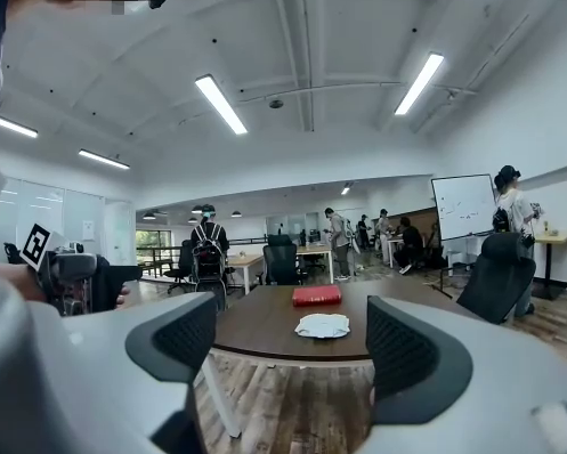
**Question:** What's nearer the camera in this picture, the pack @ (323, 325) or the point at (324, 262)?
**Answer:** The closer one is the pack @ (323, 325).

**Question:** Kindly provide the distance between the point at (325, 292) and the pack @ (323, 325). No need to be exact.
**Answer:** Somewhere around 0.4 metres.

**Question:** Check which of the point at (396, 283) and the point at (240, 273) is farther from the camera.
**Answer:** The farther one is the point at (240, 273).

